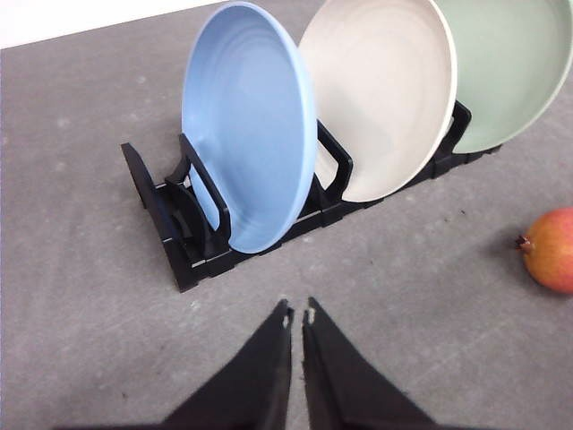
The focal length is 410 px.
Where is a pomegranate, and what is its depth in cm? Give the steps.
Location: (546, 245)
Opposite edges: (544, 214), (544, 285)
Size in the image = 285 - 214 = 71 px
Real size ≈ 6.4 cm
Distance = focal length * real size / size in the image = 410 * 6.4 / 71 = 37.0 cm
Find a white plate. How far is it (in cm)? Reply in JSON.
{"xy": [379, 55], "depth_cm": 39.4}
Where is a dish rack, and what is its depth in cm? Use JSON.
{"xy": [200, 253], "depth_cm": 36.8}
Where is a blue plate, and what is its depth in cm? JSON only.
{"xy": [249, 116], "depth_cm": 36.2}
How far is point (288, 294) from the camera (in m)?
0.372
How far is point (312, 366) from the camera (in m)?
0.099
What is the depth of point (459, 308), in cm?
37.0
